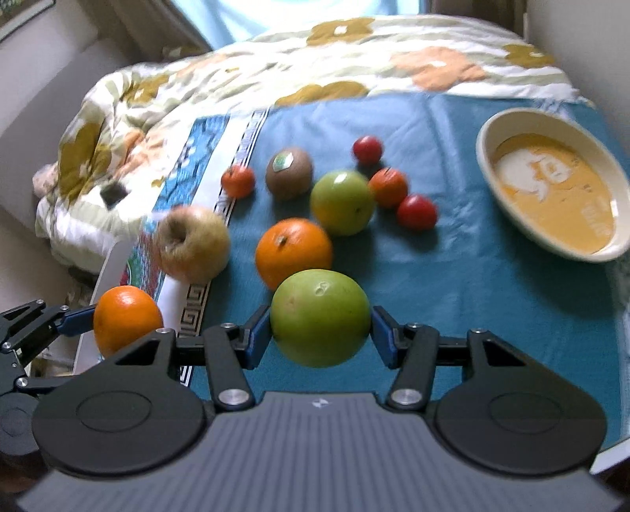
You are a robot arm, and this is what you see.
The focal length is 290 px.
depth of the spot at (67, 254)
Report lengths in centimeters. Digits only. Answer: 71.3
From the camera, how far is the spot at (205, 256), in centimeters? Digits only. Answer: 23.1
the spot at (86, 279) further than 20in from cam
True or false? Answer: true
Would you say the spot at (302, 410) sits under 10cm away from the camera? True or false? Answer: true
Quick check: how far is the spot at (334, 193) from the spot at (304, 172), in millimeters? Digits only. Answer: 59
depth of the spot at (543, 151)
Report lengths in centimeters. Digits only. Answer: 25.5
